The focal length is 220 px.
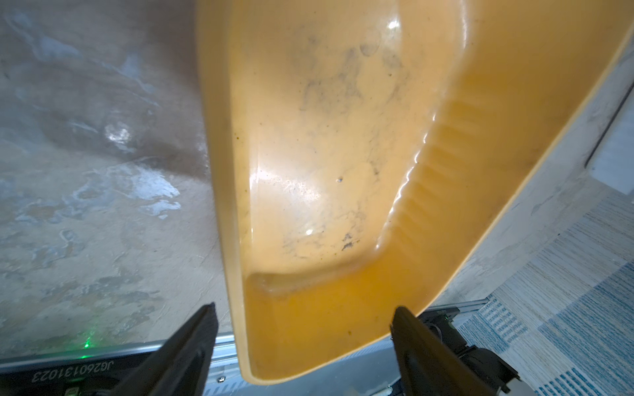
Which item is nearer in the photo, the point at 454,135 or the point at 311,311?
the point at 454,135

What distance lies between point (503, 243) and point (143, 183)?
0.535 m

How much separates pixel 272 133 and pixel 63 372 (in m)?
0.222

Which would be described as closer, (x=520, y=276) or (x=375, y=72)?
(x=375, y=72)

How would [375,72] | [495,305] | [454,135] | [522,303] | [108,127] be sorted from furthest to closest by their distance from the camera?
1. [495,305]
2. [522,303]
3. [454,135]
4. [375,72]
5. [108,127]

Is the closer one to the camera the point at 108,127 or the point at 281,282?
the point at 108,127

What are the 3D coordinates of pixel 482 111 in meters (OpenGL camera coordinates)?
(0.110, 0.049, -0.140)

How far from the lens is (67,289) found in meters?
0.130

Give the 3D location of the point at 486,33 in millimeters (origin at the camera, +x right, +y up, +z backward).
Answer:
(101, 85, -125)

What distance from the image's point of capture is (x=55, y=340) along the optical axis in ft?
0.482

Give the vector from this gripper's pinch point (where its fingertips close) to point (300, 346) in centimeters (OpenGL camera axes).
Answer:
(-0.7, -6.1, -7.7)

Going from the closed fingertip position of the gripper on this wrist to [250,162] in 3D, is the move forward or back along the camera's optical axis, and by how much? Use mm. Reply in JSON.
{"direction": "forward", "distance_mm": 30}

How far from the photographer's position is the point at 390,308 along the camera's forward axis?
19.8cm

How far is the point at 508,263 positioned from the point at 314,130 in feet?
2.031

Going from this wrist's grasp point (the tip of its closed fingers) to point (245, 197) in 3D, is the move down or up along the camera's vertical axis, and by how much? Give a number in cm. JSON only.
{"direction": "up", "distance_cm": 4.8}

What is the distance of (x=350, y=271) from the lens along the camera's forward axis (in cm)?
22.1

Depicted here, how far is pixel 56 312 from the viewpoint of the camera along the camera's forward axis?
0.136m

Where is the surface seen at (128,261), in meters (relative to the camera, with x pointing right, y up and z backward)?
(-0.110, -0.039, -0.135)

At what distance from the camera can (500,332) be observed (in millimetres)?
630

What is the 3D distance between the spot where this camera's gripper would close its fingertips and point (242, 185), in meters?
0.077

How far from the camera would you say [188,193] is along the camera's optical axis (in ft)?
0.411

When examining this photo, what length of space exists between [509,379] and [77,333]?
61.0 centimetres

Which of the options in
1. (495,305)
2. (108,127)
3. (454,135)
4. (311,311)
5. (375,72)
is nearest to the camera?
(108,127)

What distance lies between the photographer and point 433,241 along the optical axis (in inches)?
7.07

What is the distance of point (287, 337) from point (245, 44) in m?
0.185

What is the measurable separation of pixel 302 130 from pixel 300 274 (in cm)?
12.7

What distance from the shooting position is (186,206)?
129 millimetres
